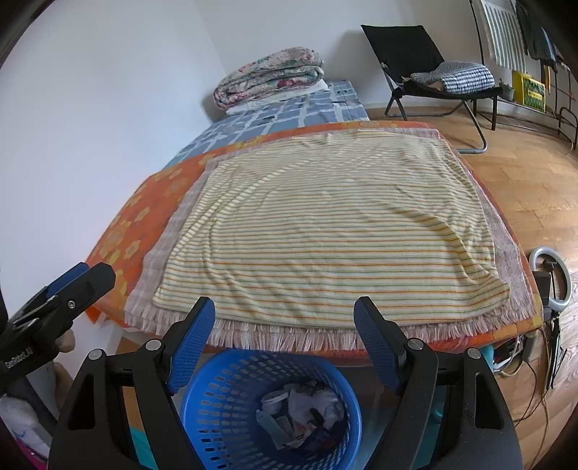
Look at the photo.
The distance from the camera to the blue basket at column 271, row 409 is 38.1 cm.
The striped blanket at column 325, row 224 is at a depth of 31.4 cm.
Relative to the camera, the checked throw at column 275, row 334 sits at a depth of 23.2 cm.
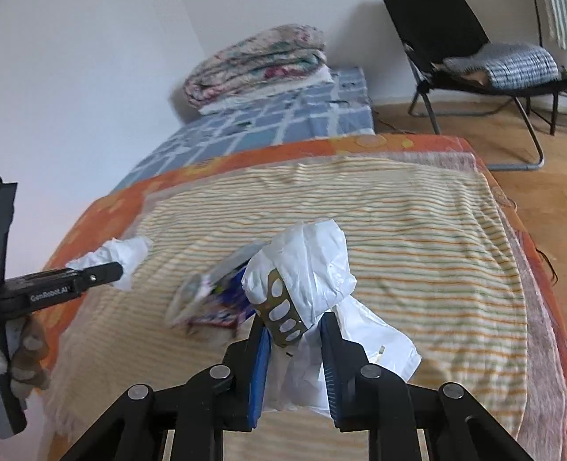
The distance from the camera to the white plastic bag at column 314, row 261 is 10.7 cm.
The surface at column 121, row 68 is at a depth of 94.5 cm.
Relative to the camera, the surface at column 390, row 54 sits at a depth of 129.6 cm.
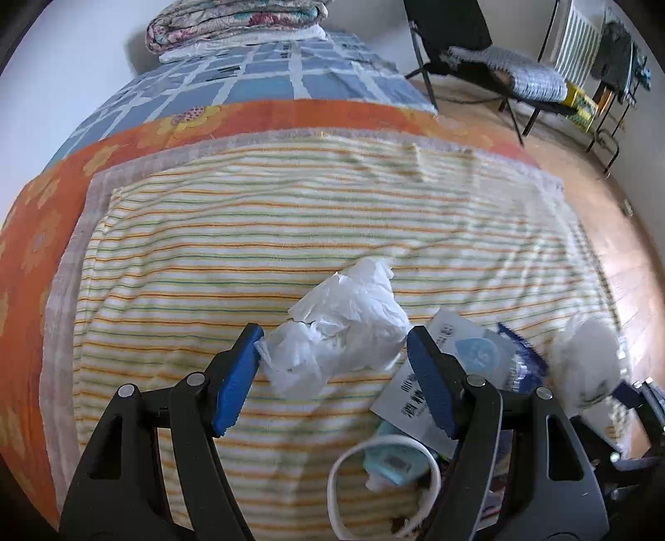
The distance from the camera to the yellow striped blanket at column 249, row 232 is 16.4 cm.
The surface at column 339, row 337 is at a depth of 11.2 cm.
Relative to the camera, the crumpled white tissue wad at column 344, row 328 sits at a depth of 11.2 cm.
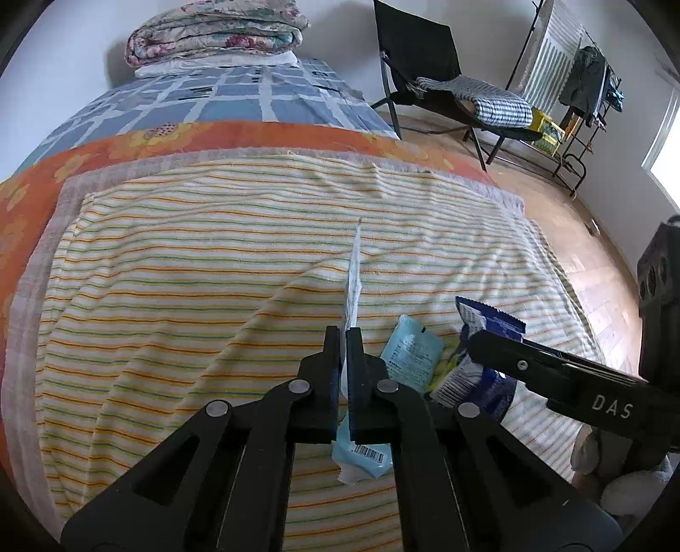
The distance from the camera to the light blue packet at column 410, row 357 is 14.3 cm.
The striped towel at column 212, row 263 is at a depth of 15.4 cm.
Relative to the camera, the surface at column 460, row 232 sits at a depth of 24.8 cm.
